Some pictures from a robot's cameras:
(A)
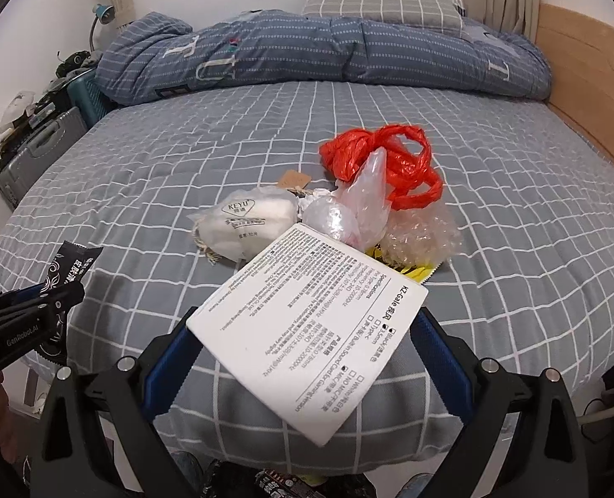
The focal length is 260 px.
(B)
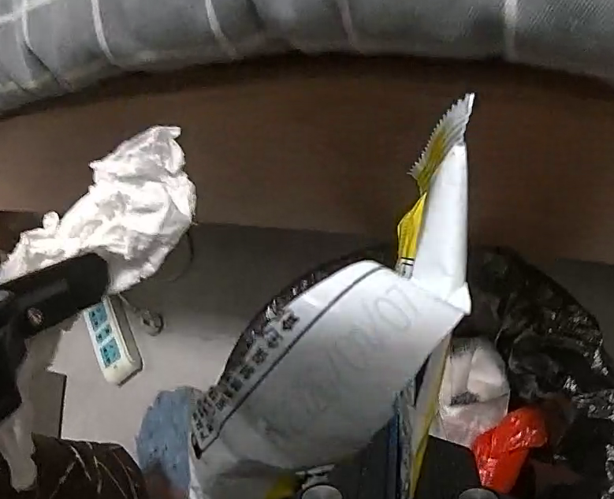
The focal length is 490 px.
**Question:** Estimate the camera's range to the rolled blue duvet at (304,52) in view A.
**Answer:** approx. 0.585m

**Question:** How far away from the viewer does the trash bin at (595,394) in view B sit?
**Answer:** approx. 0.250m

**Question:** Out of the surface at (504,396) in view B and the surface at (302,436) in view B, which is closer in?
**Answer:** the surface at (302,436) in view B

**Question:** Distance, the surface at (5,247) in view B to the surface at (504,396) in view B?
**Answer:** approx. 0.932m

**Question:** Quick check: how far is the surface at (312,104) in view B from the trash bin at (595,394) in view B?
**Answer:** approx. 0.235m

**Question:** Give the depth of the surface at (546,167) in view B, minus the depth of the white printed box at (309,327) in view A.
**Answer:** 0.118m

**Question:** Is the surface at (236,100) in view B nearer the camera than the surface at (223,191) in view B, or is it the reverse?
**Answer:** the surface at (236,100) in view B

